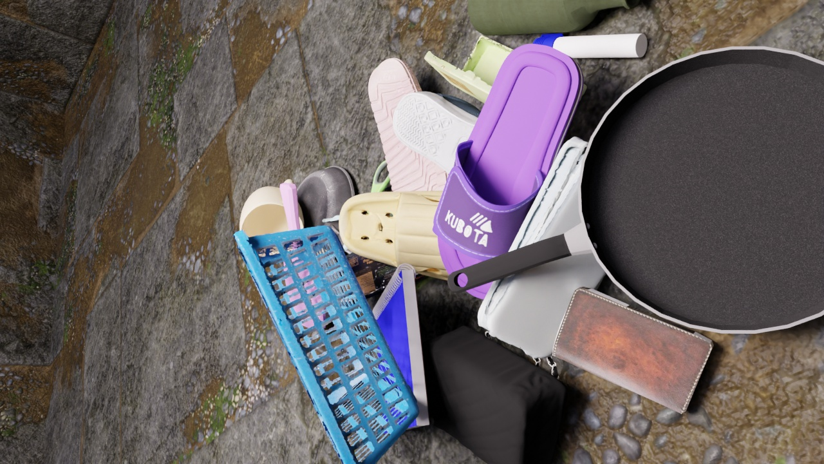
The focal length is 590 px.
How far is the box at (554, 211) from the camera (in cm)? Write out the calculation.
Opposite edges: (586, 141), (490, 333)
Physical size across the view ~ 21.2 cm
Apparent size = sqrt((586 - 490)**2 + (333 - 141)**2) = 215 px
Distance from the camera = focal length * physical size / apparent size = 590 * 21.2 / 215 = 58.2 cm
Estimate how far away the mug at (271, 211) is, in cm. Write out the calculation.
Opposite edges: (239, 219), (301, 210)
Physical size across the view ~ 9.9 cm
Apparent size = sqrt((301 - 239)**2 + (219 - 210)**2) = 63 px
Distance from the camera = focal length * physical size / apparent size = 590 * 9.9 / 63 = 92.7 cm
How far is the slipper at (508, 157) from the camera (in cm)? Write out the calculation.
Opposite edges: (557, 49), (447, 269)
Physical size across the view ~ 24.5 cm
Apparent size = sqrt((557 - 447)**2 + (269 - 49)**2) = 246 px
Distance from the camera = focal length * physical size / apparent size = 590 * 24.5 / 246 = 58.8 cm
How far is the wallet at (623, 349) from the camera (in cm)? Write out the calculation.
Opposite edges: (563, 320), (699, 378)
Physical size across the view ~ 13.4 cm
Apparent size = sqrt((699 - 563)**2 + (378 - 320)**2) = 148 px
Distance from the camera = focal length * physical size / apparent size = 590 * 13.4 / 148 = 53.4 cm
